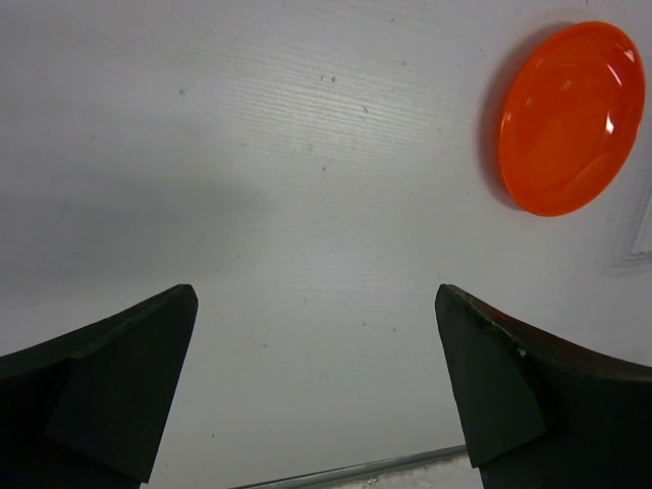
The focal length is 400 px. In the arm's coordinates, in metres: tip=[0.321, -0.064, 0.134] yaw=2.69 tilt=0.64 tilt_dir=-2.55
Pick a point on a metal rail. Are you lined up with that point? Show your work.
Metal rail: pixel (357, 471)
Going straight down, the gripper lands at: (250, 212)
Gap right in the image ≈ 0.087 m
Gap up in the image ≈ -0.277 m
Image right, in the arm's axes = (cos(yaw), sin(yaw)) = (cos(2.69), sin(2.69)) = (-0.900, 0.436)
Image up, in the arm's axes = (-sin(yaw), cos(yaw)) = (-0.436, -0.900)
Move = gap right · image right + gap up · image up = 0.087 · (-0.900, 0.436) + (-0.277) · (-0.436, -0.900) = (0.042, 0.287) m
Target = tip + move = (0.321, -0.064) + (0.042, 0.287) = (0.363, 0.223) m
Distance to move = √(0.042² + 0.287²) = 0.290 m
Lined up (within 0.02 m)? 0.290 ≥ 0.02, so no
